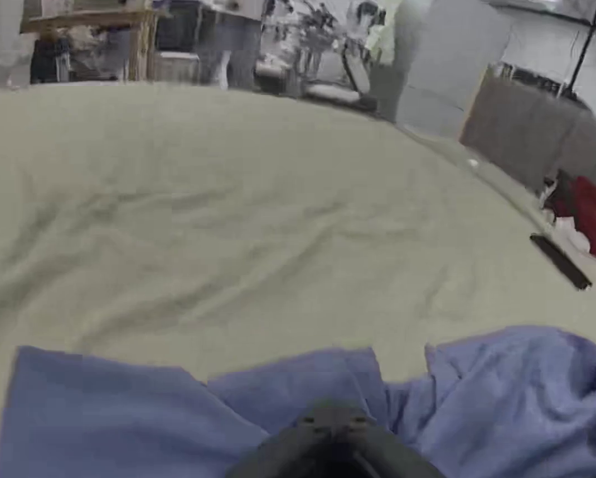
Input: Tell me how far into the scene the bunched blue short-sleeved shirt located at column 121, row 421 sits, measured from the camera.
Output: 12.5cm
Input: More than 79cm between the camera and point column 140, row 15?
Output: yes
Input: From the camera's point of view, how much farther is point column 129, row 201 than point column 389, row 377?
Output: 11.1cm
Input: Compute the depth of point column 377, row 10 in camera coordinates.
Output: 235.1cm
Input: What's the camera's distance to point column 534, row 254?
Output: 48.1cm
